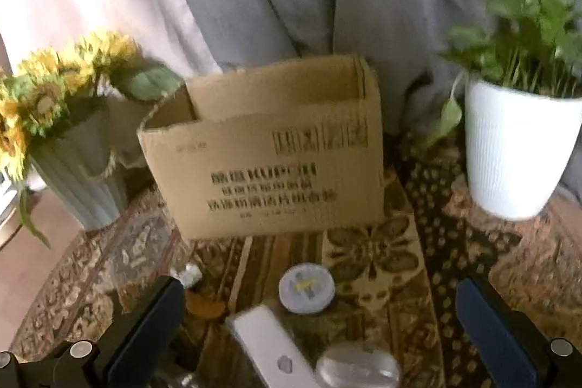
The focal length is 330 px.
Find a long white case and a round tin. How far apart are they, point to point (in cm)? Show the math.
Long white case: pixel (293, 377), depth ≈ 21.4 cm
Round tin: pixel (306, 287), depth ≈ 27.8 cm
Offset in the image plane ≈ 5.4 cm
Depth offset = 27.8 − 21.4 = 6.4 cm
Straight-line distance = √(offset in the image plane² + depth offset²) = √(5.4² + 6.4²) = 8.4 cm
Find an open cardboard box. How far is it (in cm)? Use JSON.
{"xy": [276, 166], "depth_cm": 30.1}
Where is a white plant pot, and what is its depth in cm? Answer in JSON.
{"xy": [520, 150], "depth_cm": 27.2}
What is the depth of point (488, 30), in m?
0.36
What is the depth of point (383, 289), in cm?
28.5
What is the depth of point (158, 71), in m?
0.41
